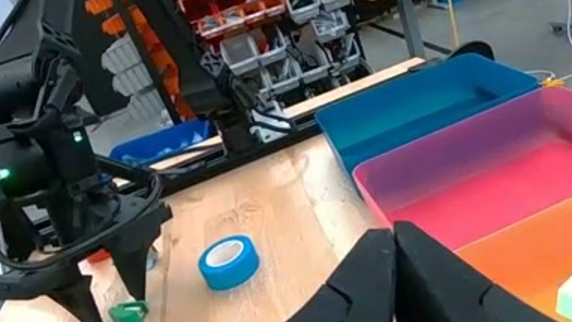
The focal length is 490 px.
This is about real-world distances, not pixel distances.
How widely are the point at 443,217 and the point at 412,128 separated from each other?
0.232 m

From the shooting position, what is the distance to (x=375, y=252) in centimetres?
8.5

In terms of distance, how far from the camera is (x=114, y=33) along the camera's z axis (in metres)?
2.806

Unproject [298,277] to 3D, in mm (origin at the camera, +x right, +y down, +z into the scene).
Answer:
(14, 119, 496)

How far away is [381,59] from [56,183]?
132.94 inches

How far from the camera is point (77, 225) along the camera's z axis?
484mm

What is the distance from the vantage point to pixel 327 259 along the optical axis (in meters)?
0.503

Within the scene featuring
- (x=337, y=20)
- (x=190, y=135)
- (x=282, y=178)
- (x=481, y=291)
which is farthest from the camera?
(x=190, y=135)

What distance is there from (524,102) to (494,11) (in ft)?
13.285

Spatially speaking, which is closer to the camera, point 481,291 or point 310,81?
point 481,291

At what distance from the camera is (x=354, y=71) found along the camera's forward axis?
248.2 centimetres

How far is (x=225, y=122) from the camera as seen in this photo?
0.785 metres

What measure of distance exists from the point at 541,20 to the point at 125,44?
2.943 m

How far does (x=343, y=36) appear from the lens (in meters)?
2.398

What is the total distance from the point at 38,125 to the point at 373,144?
0.423 meters

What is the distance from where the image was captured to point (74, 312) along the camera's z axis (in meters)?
0.493

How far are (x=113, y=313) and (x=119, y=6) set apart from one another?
2468 mm

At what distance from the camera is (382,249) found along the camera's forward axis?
86 millimetres

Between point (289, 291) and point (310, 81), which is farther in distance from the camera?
point (310, 81)

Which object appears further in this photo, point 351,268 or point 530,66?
point 530,66

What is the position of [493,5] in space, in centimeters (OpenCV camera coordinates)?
(190.7, -143.2, 422.4)

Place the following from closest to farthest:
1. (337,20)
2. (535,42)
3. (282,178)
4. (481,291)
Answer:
(481,291) < (282,178) < (337,20) < (535,42)

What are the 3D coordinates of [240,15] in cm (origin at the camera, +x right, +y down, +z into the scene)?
(-21.0, -69.3, 233.7)
